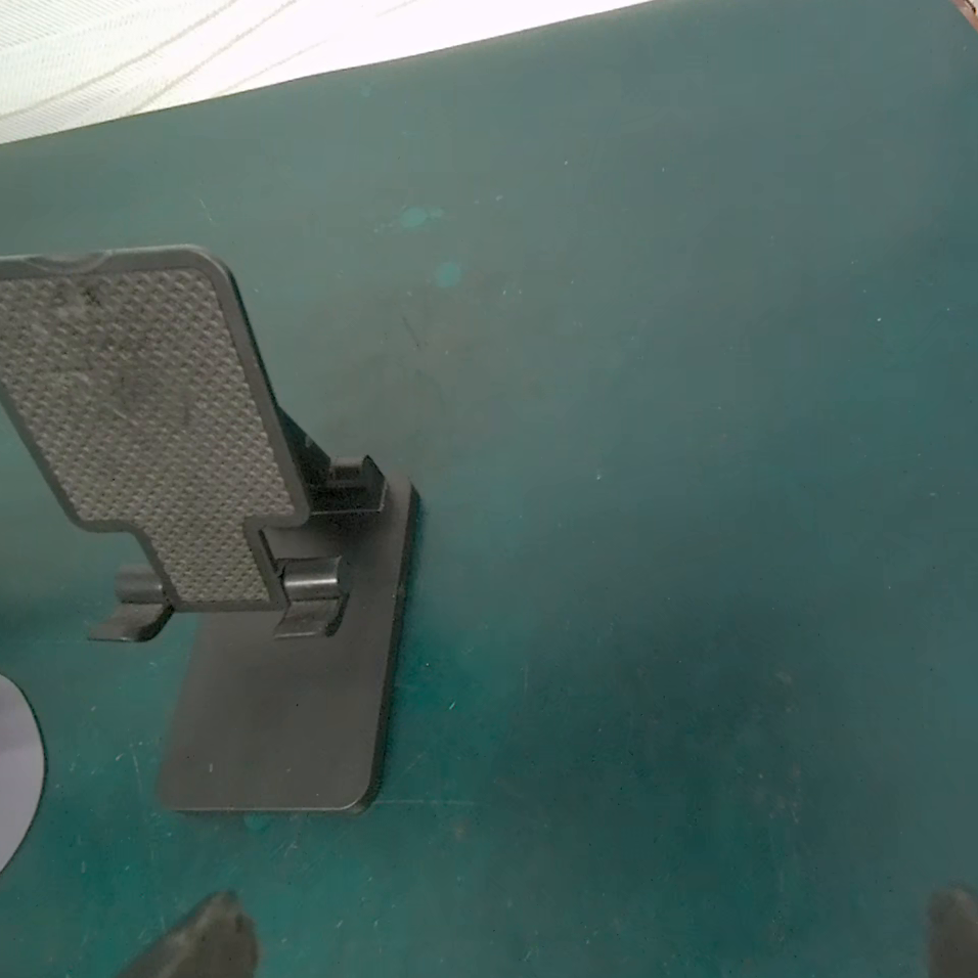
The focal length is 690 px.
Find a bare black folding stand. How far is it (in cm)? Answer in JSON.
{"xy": [108, 341], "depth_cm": 16.1}
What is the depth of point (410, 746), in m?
0.226
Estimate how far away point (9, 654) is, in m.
0.252
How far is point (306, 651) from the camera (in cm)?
23.7
